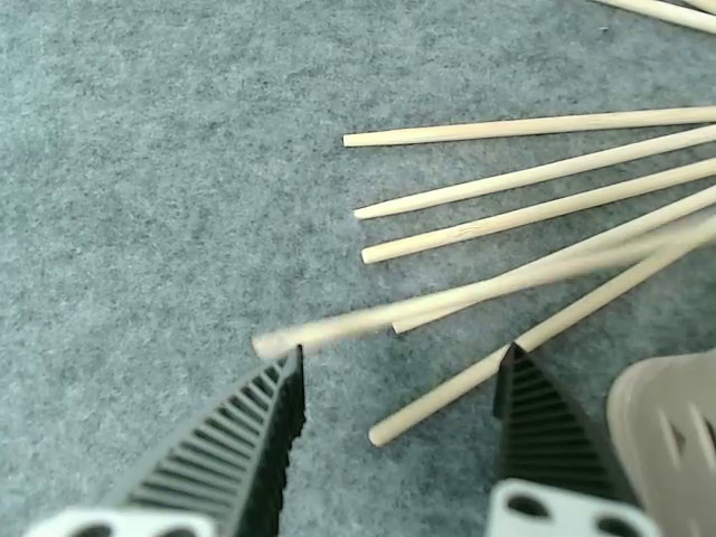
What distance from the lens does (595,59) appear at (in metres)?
0.175

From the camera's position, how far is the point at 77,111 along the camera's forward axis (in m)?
0.176

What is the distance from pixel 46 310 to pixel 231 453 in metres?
0.101

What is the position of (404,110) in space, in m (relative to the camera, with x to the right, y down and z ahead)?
(0.019, -0.051, 0.171)

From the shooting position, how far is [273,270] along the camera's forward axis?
0.523 ft

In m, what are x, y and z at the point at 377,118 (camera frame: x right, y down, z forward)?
(0.010, -0.049, 0.171)

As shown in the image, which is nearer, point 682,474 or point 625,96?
point 682,474

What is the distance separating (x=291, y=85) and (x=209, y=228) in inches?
2.25

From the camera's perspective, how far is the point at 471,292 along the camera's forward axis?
0.156m

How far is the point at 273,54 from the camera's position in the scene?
7.05 inches

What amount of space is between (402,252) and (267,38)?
91mm

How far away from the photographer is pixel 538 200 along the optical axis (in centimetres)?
16.3

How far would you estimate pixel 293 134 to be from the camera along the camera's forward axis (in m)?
0.171

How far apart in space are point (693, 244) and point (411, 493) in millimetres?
117

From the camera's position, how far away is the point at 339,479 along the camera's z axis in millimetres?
145

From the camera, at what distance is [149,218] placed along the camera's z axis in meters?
0.165

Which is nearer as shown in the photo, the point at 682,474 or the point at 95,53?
the point at 682,474

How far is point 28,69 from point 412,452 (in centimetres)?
18.3

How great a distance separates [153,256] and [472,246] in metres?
0.101

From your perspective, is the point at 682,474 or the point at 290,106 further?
the point at 290,106

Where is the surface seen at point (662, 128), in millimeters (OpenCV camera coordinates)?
(105, -45, 170)
